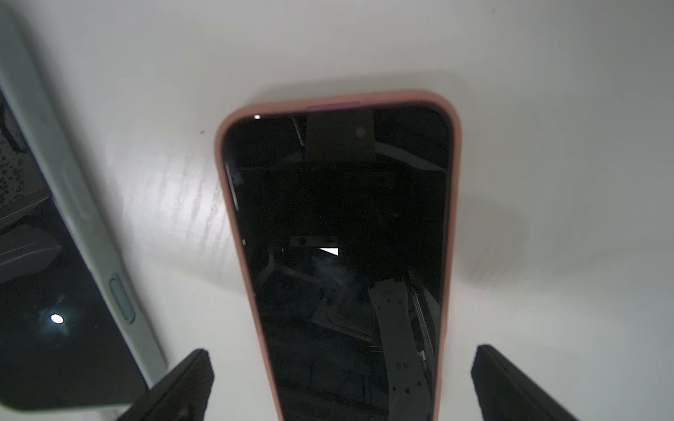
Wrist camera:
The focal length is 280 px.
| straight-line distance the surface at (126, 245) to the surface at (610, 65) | 17.7 cm. |
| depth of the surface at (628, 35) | 8.4 cm. |
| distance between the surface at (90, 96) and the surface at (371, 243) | 10.0 cm. |
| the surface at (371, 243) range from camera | 9.8 cm. |
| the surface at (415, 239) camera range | 9.7 cm. |
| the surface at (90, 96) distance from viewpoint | 8.8 cm. |
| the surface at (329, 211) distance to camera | 9.5 cm. |
